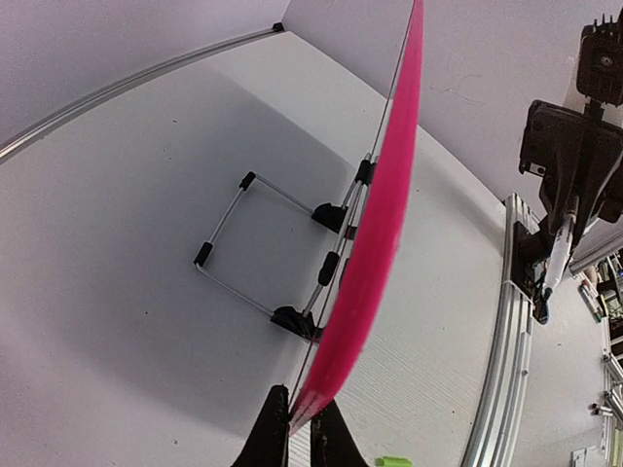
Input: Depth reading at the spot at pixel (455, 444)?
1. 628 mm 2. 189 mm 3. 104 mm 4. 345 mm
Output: 4
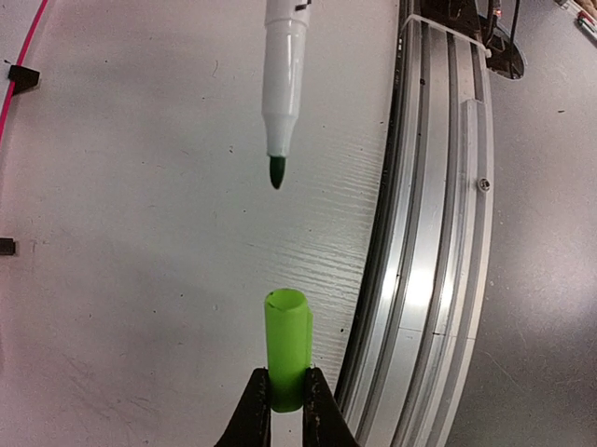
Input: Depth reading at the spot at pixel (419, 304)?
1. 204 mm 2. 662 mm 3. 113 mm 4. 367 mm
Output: 1
